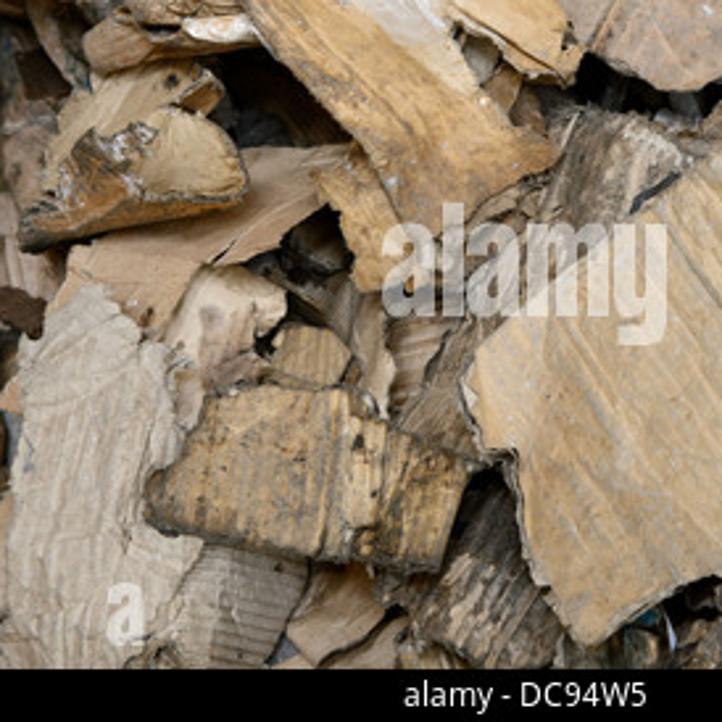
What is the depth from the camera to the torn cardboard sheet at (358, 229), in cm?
72.2
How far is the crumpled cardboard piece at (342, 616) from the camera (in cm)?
71.2
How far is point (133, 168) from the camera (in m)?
0.71
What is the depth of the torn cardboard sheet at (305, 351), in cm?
73.8
